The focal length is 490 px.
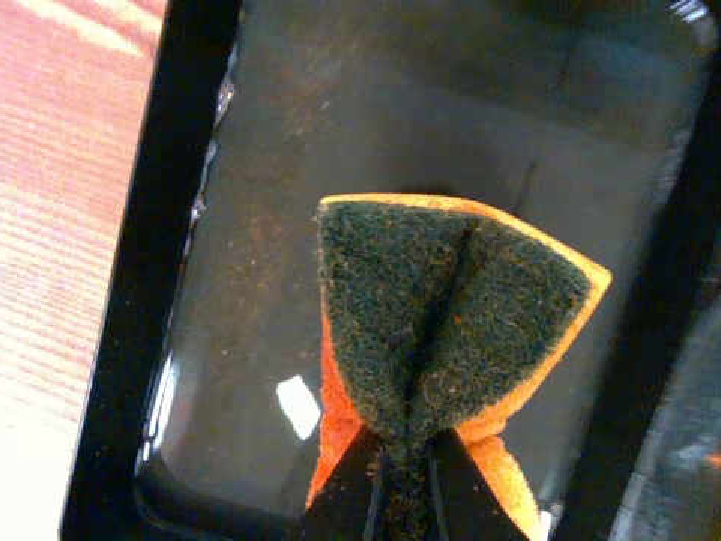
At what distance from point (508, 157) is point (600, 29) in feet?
0.19

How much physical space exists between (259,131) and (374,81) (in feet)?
0.16

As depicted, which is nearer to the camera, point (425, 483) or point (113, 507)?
point (425, 483)

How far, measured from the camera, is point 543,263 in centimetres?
9.2

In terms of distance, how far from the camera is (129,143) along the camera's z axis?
0.659 feet

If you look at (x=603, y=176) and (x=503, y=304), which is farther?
(x=603, y=176)

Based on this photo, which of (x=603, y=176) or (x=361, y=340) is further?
(x=603, y=176)

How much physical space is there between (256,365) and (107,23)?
145 millimetres

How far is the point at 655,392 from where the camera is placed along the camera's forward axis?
0.521 feet

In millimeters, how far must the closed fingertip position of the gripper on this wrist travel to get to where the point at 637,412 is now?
116

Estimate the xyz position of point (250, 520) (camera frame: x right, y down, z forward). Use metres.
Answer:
(-0.046, 0.106, 0.211)

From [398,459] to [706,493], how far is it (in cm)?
18.6

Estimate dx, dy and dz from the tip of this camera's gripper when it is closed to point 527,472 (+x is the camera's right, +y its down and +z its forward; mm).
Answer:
(62, 50, 101)

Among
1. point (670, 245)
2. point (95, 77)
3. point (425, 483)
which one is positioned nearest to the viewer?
point (425, 483)

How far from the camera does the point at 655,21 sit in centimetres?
17.0

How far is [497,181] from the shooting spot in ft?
0.60

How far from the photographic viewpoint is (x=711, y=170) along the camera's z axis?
15.7 cm

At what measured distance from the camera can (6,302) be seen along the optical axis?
0.21m

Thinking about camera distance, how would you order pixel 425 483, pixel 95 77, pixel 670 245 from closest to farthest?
pixel 425 483, pixel 670 245, pixel 95 77

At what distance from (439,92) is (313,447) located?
15.1cm

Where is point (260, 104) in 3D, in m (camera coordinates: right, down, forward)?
(-0.038, -0.063, 0.189)

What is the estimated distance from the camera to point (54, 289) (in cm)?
21.2

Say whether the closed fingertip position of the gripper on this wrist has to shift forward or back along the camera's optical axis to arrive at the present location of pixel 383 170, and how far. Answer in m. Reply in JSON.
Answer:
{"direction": "forward", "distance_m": 0.093}

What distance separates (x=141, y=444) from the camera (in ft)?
0.69

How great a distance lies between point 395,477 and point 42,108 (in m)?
0.20

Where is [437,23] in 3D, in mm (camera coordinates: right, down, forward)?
(29, -92, 179)

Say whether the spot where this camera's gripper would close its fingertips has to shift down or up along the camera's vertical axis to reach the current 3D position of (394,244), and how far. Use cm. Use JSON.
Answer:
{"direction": "up", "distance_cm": 3.9}
